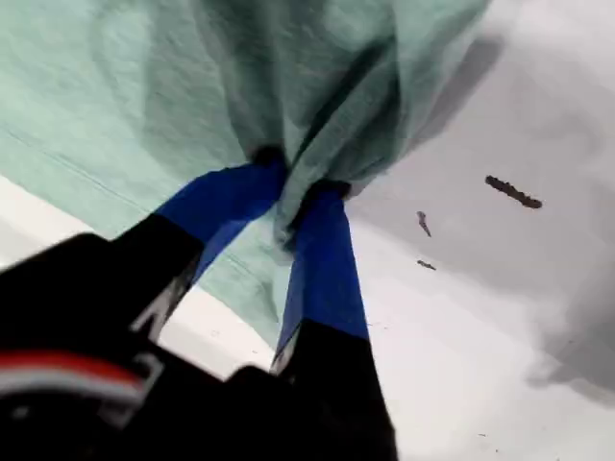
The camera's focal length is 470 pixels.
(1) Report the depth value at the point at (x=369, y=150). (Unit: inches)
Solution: 4.1 in
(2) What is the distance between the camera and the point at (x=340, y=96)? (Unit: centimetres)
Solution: 9.7 cm
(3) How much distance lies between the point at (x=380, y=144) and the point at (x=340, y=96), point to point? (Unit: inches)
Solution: 0.5 in
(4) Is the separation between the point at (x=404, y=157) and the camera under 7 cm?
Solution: no
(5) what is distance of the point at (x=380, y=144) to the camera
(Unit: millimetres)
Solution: 102 mm
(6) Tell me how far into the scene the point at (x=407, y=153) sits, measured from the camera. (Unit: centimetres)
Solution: 10.4 cm
